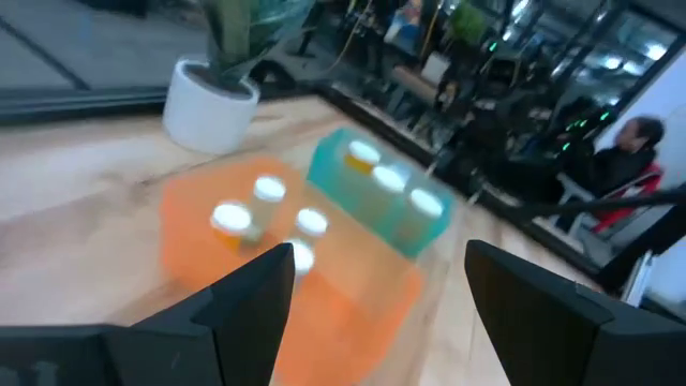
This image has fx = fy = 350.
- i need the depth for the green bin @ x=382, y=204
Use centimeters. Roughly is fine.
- Roughly 41 centimeters from the viewpoint.
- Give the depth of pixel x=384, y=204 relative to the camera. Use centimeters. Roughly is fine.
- Maybe 41 centimeters.
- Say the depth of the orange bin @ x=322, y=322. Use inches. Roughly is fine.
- Around 12 inches.
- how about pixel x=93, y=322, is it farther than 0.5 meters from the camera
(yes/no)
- no
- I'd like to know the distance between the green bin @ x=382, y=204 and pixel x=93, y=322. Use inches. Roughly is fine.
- Roughly 11 inches in a straight line.
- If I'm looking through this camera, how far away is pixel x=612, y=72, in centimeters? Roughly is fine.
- Its depth is about 243 centimeters.
